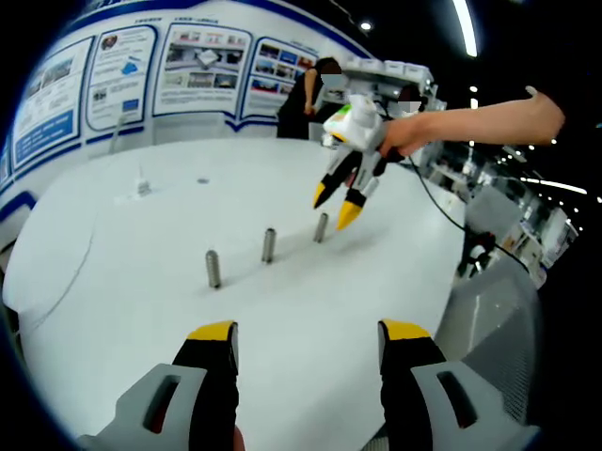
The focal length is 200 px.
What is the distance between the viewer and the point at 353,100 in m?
0.221

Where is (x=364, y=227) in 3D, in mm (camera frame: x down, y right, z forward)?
(-5, 139, 451)

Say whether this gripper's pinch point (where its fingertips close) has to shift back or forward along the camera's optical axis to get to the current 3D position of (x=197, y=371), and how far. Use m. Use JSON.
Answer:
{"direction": "back", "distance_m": 0.063}

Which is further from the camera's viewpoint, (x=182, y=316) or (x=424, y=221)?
(x=424, y=221)

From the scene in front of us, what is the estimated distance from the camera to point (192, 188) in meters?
0.431

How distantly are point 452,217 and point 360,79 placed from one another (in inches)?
109.52

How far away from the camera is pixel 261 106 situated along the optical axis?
2047 mm

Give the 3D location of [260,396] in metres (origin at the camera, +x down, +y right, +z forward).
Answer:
(0.159, -0.043, 0.138)

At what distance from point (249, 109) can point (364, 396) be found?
2524 millimetres

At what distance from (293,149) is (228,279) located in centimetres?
89.7

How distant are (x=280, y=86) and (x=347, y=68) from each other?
1.003 m

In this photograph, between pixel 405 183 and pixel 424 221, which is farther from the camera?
pixel 405 183

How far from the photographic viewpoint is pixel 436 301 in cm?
29.1

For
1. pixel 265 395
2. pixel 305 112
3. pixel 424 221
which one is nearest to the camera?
pixel 265 395

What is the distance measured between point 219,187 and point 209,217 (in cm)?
14.1

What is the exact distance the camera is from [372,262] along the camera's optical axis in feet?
1.147

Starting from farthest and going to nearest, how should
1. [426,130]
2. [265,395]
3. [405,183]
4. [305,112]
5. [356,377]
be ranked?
1. [305,112]
2. [405,183]
3. [426,130]
4. [356,377]
5. [265,395]

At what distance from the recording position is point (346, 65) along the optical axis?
2.083m

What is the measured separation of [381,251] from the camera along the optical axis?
0.387 m

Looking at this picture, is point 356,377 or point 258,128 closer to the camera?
point 356,377

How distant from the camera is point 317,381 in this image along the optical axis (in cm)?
16.3

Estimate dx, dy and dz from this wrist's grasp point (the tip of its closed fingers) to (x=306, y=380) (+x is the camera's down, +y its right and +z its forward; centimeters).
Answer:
(9.5, -0.2, 4.7)

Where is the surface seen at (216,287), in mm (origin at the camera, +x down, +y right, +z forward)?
(74, -114, 234)

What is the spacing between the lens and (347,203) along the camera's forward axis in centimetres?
30.1

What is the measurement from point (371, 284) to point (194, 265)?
0.272 m

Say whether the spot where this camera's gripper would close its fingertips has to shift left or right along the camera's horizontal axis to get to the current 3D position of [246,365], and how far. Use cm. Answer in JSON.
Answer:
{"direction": "left", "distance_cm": 6.2}

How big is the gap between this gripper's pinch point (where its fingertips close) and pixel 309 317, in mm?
127
